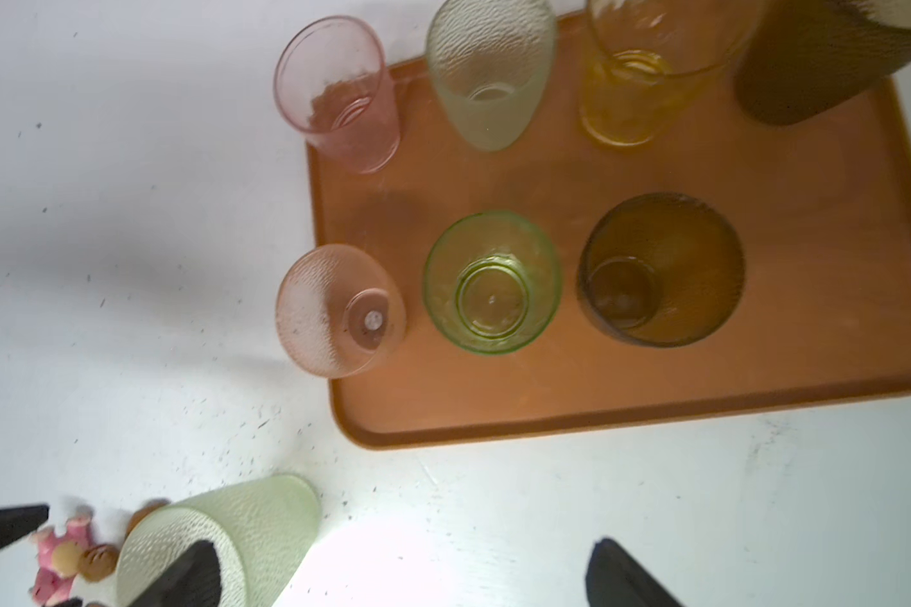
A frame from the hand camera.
> If you cropped rows off the bottom of the photo one at a time, which of the tall brown tumbler located at (811, 54) or the tall frosted cream tumbler located at (259, 520) would disappear first?
1. the tall frosted cream tumbler
2. the tall brown tumbler
1
> Suppose a light puff of air blows the tall brown tumbler located at (811, 54) slightly toward the camera's left. Do the tall brown tumbler located at (811, 54) and the tall frosted cream tumbler located at (259, 520) end up closer together or further apart?
1. closer together
2. further apart
1
> If the items were listed from top to bottom as they appear in the image, would the tall frosted cream tumbler located at (259, 520) come before the tall brown tumbler located at (811, 54)?
1. yes
2. no
2
> Would shifting the tall frosted cream tumbler located at (259, 520) to the left, in the camera's view, reduce its clearance from the tall brown tumbler located at (811, 54)?
1. no
2. yes
1
